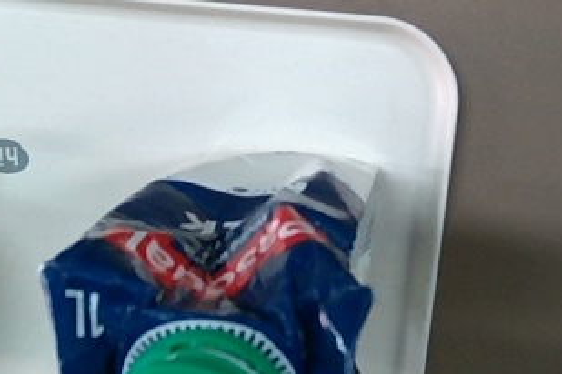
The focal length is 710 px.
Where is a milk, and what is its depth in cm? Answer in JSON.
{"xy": [208, 318], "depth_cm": 10.6}
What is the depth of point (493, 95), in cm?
29.1
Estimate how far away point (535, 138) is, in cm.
28.8
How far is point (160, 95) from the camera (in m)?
0.314
